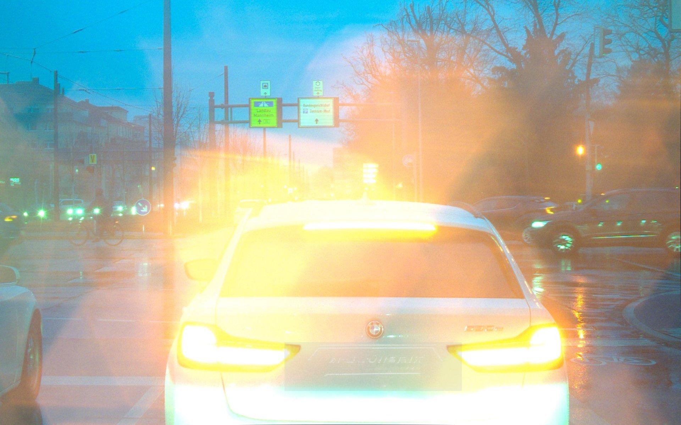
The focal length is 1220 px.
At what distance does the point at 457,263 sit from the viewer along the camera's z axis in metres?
4.94

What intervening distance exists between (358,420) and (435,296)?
1.91 feet

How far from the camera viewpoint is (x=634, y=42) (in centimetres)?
1655

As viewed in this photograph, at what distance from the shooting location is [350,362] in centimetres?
487

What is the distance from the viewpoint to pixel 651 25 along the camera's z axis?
1647 centimetres

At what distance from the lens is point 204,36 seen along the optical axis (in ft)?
225

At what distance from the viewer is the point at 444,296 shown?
4913 millimetres

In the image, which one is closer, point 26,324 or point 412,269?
point 412,269

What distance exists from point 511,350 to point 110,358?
1602mm

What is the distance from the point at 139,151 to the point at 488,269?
45061 mm

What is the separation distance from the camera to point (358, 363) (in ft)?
16.1

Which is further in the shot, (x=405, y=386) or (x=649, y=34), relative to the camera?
(x=649, y=34)

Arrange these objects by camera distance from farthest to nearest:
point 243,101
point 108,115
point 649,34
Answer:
1. point 243,101
2. point 108,115
3. point 649,34

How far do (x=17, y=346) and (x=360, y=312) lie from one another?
383cm

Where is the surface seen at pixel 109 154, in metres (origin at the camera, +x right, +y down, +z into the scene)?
(-9.15, -2.12, 48.50)

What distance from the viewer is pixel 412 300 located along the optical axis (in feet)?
16.0

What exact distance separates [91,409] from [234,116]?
213 feet

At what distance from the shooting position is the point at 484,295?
16.1 feet

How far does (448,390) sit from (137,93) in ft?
148

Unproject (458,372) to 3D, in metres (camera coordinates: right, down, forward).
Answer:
(0.48, 0.66, 4.89)

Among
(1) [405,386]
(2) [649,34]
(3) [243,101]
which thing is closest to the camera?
(1) [405,386]

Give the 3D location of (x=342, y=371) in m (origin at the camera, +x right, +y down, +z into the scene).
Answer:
(0.02, 0.65, 4.85)

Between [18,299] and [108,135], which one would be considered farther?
[108,135]
